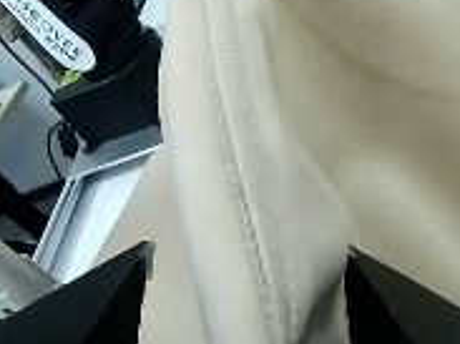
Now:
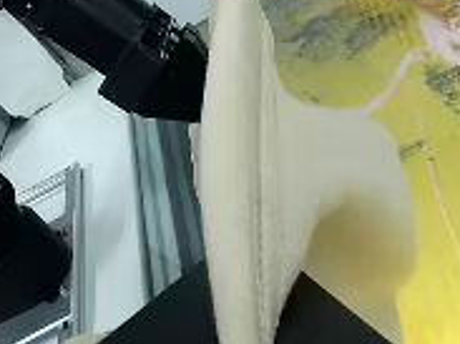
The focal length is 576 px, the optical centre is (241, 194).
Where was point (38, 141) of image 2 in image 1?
out of view
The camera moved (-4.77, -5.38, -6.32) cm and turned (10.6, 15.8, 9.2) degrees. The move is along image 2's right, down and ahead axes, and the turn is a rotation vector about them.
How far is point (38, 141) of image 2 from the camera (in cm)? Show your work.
In image 1: out of view, so can't triangulate
Depth by eye ~ 107.0 cm
